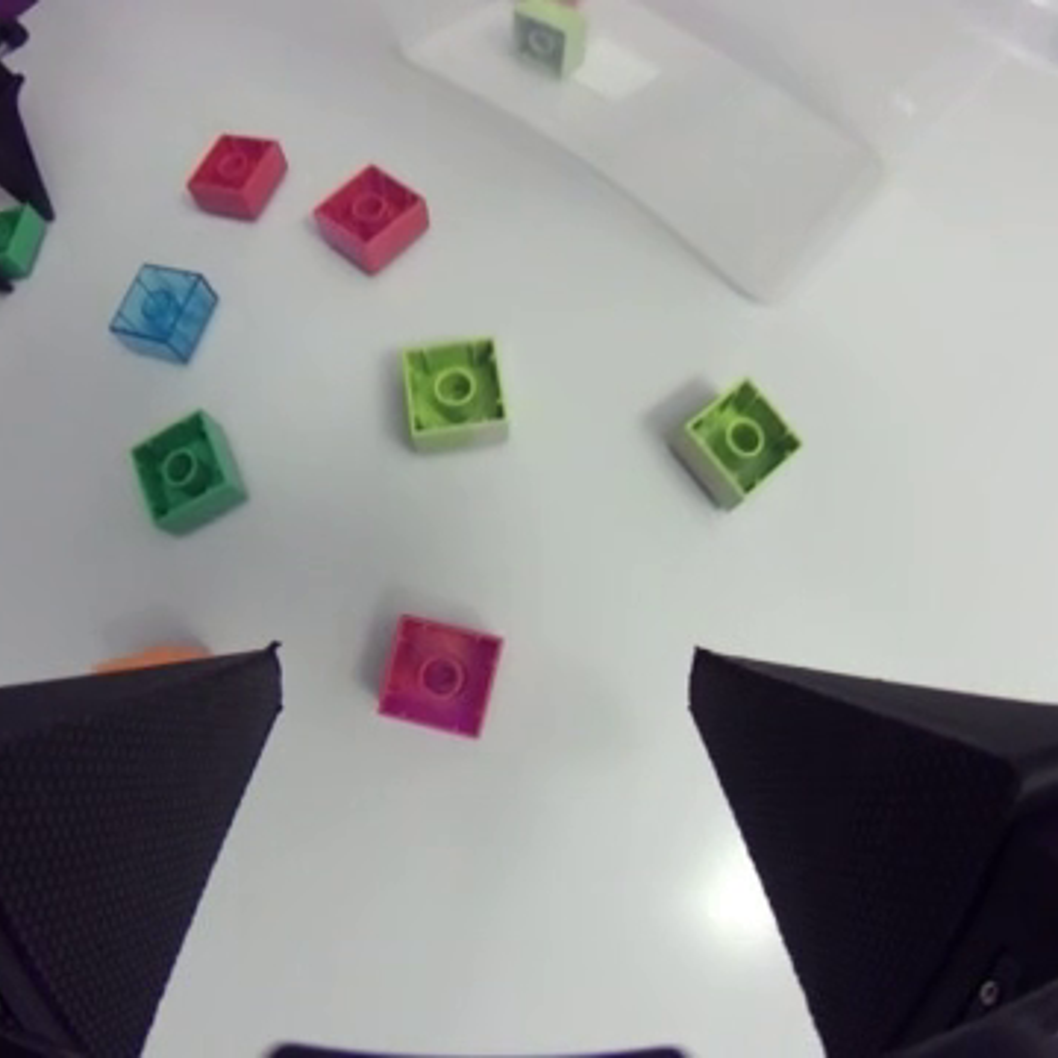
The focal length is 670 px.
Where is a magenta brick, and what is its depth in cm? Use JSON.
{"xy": [439, 674], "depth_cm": 20.0}
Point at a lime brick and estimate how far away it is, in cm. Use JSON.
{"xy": [454, 389], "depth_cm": 22.4}
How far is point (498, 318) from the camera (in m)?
0.247
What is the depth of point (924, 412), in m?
0.235
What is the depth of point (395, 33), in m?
0.294
